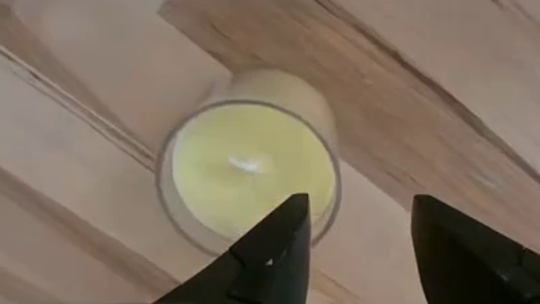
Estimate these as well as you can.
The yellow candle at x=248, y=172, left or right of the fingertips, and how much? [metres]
0.039 metres left
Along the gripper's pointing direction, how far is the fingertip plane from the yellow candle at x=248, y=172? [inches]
1.8 inches
